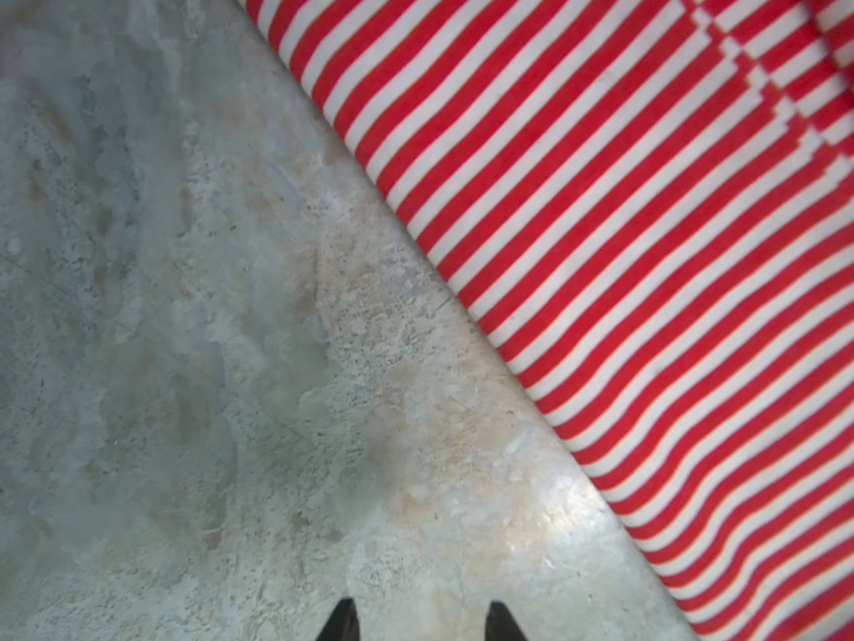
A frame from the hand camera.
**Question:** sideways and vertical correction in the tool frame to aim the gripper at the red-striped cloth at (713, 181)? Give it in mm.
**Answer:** Move the gripper 80 mm right and 78 mm up.

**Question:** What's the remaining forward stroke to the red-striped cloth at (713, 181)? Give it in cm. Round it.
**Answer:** 6 cm in the pointing direction.

